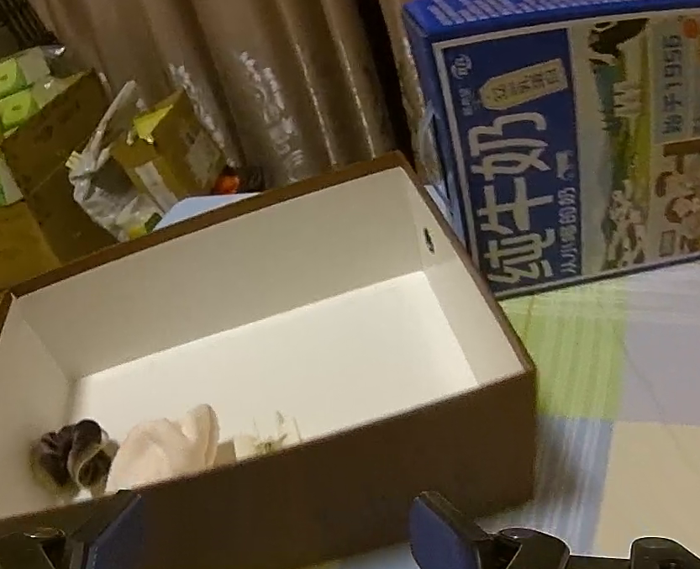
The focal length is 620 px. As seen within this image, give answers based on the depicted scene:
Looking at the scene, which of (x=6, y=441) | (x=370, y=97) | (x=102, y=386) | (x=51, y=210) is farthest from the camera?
(x=370, y=97)

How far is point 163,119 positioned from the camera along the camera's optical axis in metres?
1.110

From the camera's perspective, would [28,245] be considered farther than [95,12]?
No

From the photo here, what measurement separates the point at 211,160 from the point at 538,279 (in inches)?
36.00

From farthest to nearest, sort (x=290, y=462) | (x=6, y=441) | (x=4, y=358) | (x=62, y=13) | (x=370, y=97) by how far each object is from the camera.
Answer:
(x=62, y=13), (x=370, y=97), (x=4, y=358), (x=6, y=441), (x=290, y=462)

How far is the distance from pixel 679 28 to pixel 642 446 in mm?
273

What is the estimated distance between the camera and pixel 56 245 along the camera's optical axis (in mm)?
1173

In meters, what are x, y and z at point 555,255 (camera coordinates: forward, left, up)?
(0.466, -0.158, 0.024)

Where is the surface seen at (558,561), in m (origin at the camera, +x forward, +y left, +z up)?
(0.083, -0.032, -0.040)

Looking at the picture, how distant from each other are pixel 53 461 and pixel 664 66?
0.518m

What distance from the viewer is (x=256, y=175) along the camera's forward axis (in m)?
1.883

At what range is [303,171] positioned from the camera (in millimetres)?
1832

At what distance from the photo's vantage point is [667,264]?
476 mm

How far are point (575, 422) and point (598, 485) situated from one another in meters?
0.051

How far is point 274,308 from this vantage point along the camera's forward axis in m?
0.532

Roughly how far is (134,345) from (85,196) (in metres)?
0.728

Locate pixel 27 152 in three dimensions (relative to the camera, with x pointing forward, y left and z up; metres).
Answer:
(1.099, 0.620, 0.273)

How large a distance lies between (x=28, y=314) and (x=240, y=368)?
187 millimetres

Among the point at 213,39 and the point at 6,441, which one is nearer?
the point at 6,441

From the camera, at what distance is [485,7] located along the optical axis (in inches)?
14.72

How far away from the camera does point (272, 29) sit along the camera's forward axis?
1.546m

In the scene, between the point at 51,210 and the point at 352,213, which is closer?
the point at 352,213

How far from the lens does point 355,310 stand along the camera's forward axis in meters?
0.520
